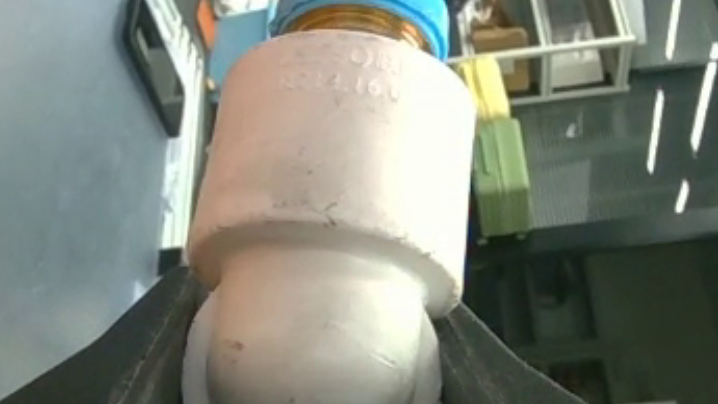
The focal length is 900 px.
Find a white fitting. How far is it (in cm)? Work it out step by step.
Position in the image: (331, 219)
Endpoints: (195, 272), (459, 294)
Span in the image = sqrt((459 - 195)^2 + (294 - 272)^2) = 265 px
Real span: about 3.4 cm
Distance from the camera = focal length * real span / span in the image = 900 * 3.4 / 265 = 11.5 cm
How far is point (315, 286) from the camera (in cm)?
10.6
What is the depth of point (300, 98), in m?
0.114
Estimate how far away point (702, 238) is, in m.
4.250
